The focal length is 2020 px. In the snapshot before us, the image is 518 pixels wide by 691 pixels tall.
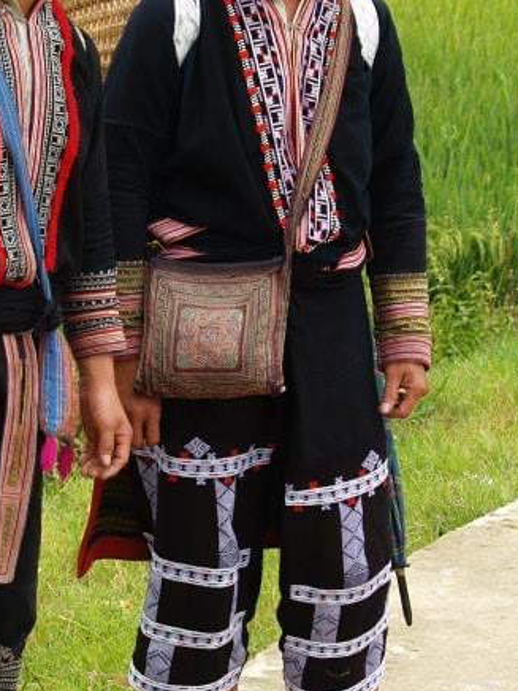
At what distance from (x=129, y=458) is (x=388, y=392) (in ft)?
1.29

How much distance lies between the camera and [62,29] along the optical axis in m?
2.56

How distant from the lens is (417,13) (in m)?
11.1

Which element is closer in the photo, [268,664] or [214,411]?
[214,411]

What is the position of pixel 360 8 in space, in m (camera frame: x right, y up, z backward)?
(0.14, 0.46, -2.79)

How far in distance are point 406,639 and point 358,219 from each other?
1.04 meters

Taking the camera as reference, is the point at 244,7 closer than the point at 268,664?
Yes

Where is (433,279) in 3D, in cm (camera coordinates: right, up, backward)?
(58, 22, -679)

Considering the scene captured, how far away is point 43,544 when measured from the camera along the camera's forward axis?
4329 mm

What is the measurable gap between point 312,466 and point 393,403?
21cm

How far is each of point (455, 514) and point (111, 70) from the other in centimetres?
197

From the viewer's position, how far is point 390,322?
9.60 ft

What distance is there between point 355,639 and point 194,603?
237mm

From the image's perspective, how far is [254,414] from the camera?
279cm

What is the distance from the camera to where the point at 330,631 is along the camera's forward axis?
2843 mm

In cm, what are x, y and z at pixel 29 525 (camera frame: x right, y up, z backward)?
(-30, -23, -260)

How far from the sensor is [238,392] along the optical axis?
2.70 metres

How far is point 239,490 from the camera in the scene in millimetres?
2802

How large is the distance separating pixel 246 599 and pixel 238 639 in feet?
0.19

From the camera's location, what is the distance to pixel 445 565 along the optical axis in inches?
155
